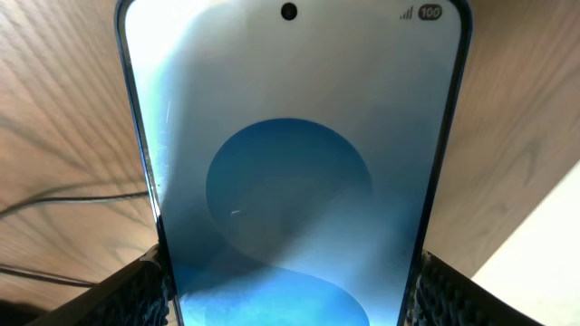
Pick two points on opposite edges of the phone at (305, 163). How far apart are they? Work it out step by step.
Physical size: about 7.7 cm
Opposite edges: (143, 163), (440, 163)
Size in the image = 440 - 143 = 297 px
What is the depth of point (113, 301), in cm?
7.1
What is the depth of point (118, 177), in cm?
23.3
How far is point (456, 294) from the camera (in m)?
0.07
